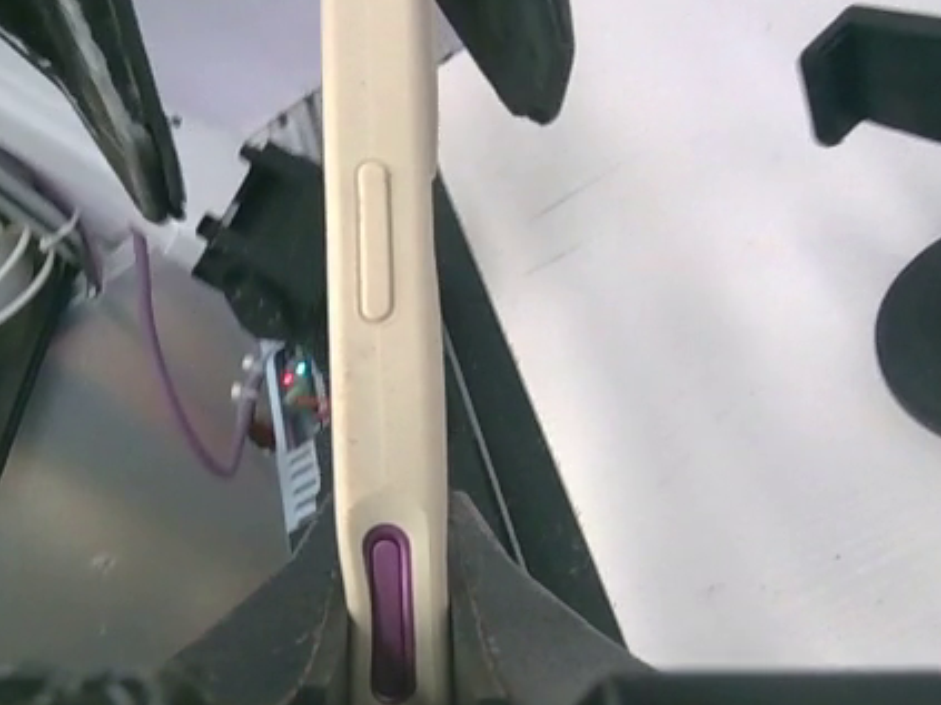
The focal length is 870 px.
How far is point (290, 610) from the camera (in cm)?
9.3
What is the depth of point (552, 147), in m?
0.56
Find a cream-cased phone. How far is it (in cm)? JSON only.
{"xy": [377, 196], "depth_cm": 9.4}
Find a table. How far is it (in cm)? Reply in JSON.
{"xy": [741, 352], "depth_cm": 42.2}
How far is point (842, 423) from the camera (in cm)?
38.0
